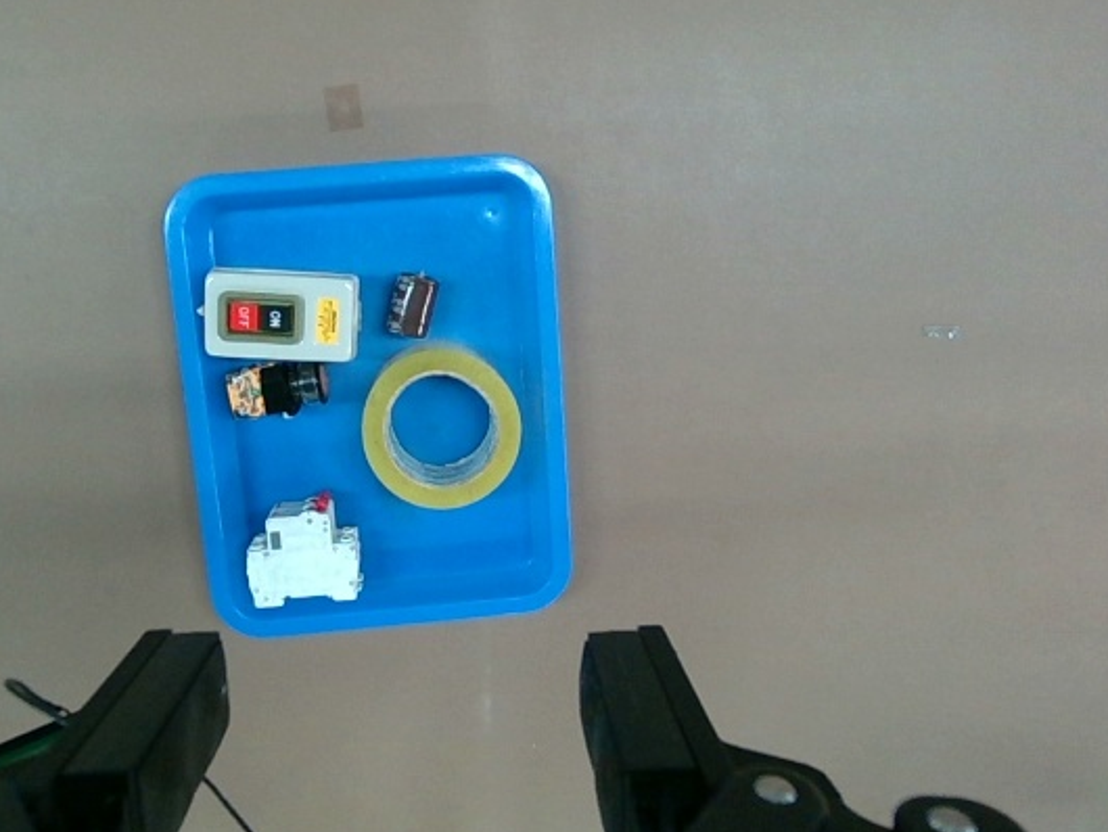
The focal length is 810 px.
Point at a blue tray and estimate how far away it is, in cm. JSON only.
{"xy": [456, 220], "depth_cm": 58.0}
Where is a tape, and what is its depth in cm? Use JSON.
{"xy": [456, 483], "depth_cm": 56.6}
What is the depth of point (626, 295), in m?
0.597
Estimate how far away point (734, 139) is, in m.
0.583
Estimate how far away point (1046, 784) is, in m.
0.684
